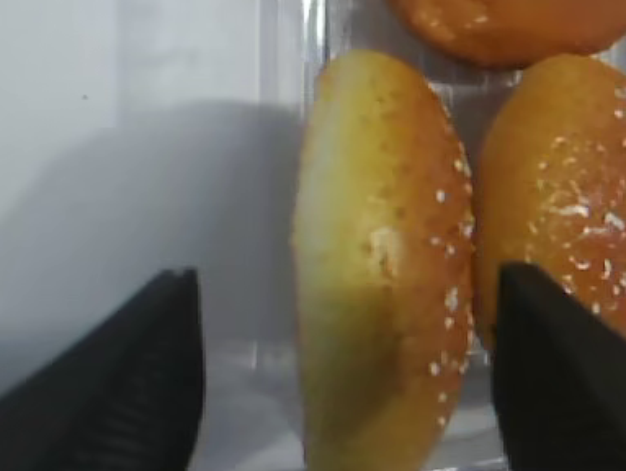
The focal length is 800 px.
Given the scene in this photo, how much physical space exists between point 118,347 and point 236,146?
12.0 cm

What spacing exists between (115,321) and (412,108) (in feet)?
0.236

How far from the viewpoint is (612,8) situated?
206mm

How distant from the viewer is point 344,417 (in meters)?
0.139

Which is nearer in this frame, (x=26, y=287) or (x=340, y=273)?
(x=340, y=273)

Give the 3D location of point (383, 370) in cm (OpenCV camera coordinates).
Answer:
(1.2, 2.2, 13.6)

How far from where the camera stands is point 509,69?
0.702 ft

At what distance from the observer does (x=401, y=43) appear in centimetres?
21.9

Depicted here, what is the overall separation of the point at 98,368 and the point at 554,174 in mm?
121

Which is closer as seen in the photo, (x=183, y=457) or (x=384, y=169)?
(x=183, y=457)

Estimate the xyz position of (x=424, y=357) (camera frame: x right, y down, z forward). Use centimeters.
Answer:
(1.9, 2.1, 14.0)

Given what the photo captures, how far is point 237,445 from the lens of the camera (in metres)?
0.217

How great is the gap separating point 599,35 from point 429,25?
0.049 metres

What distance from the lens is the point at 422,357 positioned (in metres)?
0.139

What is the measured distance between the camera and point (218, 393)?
214mm

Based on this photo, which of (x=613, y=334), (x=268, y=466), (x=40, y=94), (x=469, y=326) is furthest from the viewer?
(x=268, y=466)

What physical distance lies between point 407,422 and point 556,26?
0.116 metres

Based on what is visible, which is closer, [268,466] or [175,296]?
[175,296]

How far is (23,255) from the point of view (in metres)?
0.195

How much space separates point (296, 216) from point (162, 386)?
45 mm

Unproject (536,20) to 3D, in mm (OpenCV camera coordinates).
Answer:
(58, -55, 201)

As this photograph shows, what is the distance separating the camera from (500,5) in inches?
7.76

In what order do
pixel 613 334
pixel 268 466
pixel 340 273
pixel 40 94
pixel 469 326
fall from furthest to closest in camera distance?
pixel 268 466, pixel 40 94, pixel 469 326, pixel 340 273, pixel 613 334
